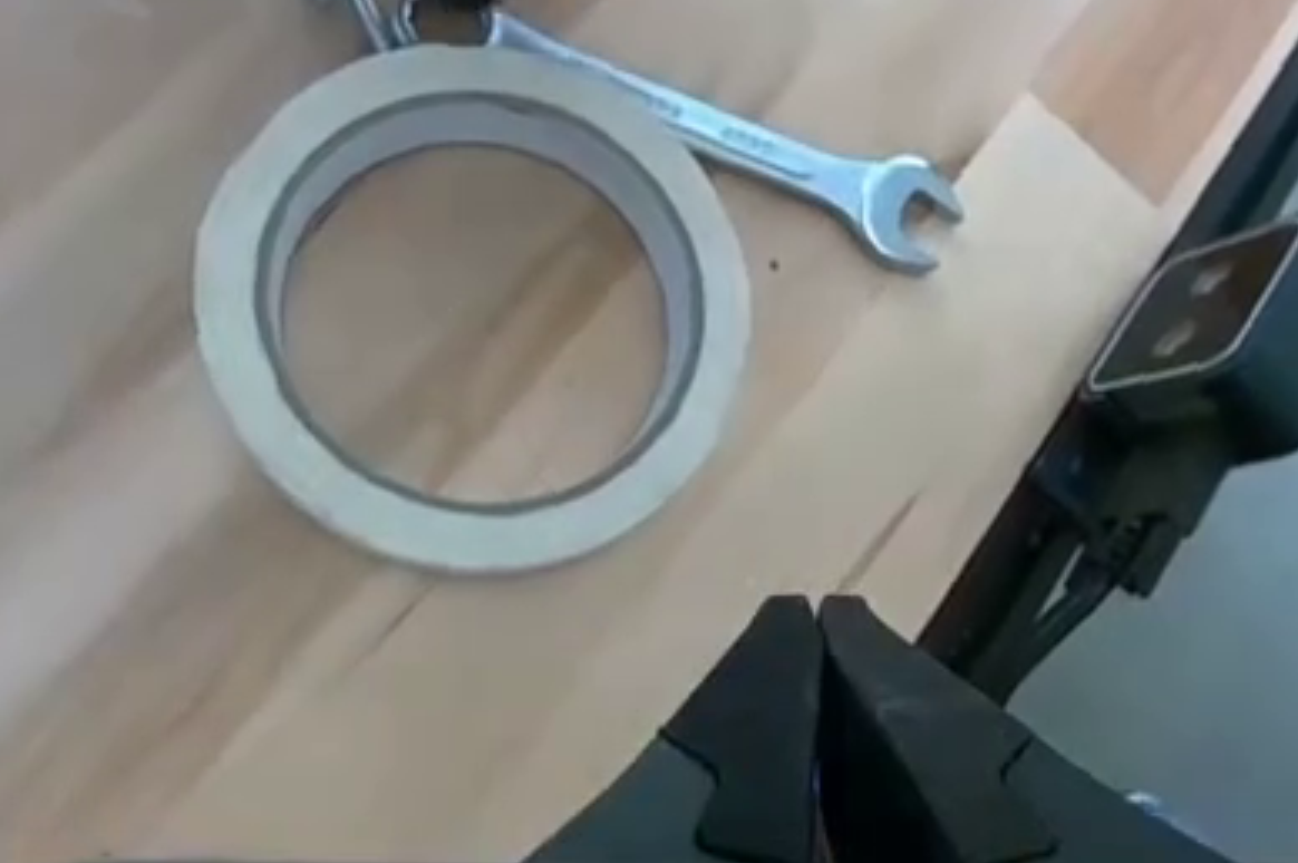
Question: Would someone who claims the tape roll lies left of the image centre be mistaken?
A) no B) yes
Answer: A

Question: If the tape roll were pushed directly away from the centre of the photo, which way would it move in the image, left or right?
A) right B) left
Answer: B

